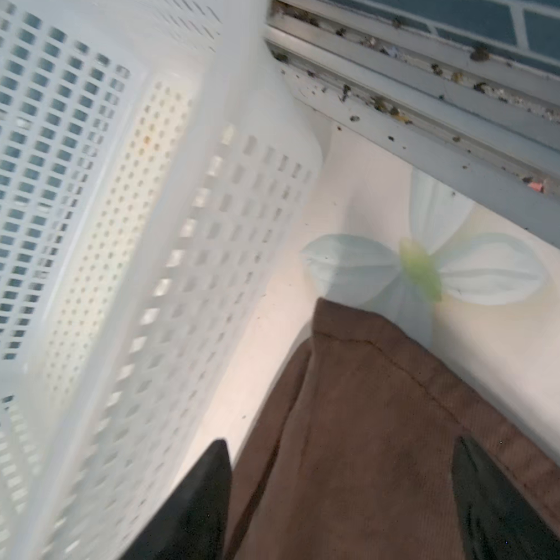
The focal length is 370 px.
| required lateral move for the white basket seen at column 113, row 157 | Left |
| fingertip advance needed to reach the white basket | 24.2 cm |
